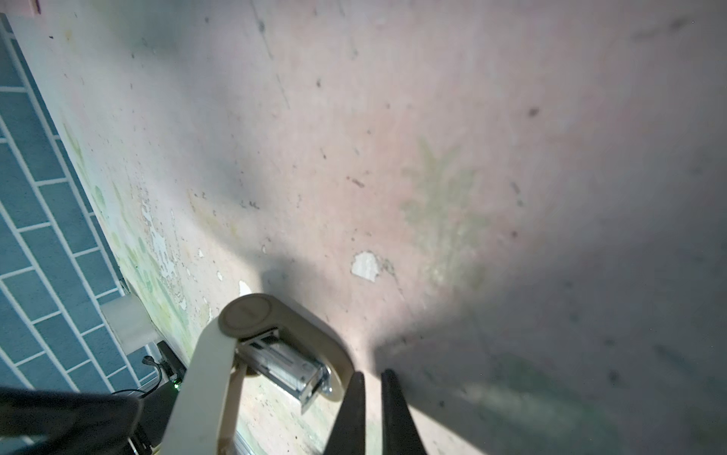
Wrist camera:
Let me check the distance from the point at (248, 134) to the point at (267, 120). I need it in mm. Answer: 14
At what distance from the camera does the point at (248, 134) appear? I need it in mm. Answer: 97
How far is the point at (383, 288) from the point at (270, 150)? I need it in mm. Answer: 61
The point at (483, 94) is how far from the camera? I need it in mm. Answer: 49
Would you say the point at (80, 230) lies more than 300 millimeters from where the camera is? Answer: yes
